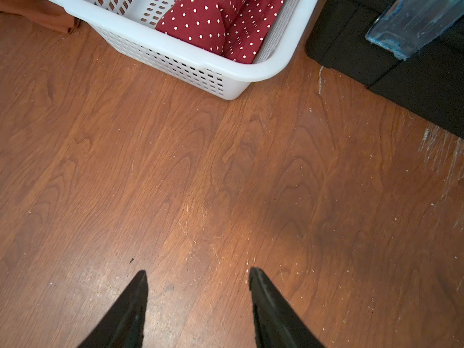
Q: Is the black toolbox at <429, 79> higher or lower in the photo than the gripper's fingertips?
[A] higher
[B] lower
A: A
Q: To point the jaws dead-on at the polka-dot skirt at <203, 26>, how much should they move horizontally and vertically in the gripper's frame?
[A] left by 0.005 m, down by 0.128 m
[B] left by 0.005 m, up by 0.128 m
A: B
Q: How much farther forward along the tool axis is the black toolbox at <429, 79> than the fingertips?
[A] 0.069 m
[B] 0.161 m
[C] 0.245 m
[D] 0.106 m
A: B
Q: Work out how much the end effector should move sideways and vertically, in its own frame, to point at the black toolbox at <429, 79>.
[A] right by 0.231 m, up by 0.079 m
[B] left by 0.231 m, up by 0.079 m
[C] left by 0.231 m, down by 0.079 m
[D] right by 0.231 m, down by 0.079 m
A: A
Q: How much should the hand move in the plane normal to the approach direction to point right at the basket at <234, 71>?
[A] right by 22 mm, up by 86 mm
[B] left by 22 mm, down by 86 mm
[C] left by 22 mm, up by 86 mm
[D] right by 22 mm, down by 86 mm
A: A
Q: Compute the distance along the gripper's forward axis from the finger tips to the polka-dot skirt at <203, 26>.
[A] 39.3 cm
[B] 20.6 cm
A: B
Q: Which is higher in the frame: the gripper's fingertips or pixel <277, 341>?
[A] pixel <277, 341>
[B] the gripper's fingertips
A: B
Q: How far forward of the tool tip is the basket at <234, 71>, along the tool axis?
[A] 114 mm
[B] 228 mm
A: A
